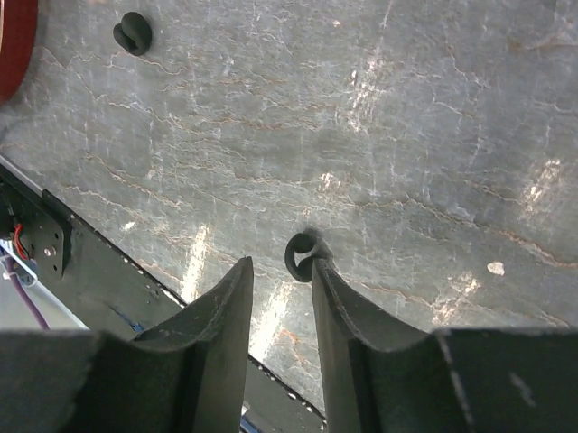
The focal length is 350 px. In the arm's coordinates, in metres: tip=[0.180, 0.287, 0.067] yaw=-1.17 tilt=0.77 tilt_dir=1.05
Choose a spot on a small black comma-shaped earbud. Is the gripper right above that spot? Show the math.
Small black comma-shaped earbud: at (293, 255)
Spot straight below the gripper: (335, 230)
Offset right in the image ≈ -0.024 m
Offset up in the image ≈ -0.017 m
Image right, in the arm's axes = (cos(yaw), sin(yaw)) = (cos(-1.17), sin(-1.17)) = (0.390, -0.921)
Image up, in the arm's axes = (-sin(yaw), cos(yaw)) = (0.921, 0.390)
Move = offset right × image right + offset up × image up = -0.024 × (0.390, -0.921) + (-0.017) × (0.921, 0.390) = (-0.025, 0.015) m
New position = tip + move = (0.180, 0.287) + (-0.025, 0.015) = (0.155, 0.302) m
Length of the move = √((-0.025)² + 0.015²) = 0.029 m
Lined up (within 0.02 m)? 0.029 ≥ 0.02, so no
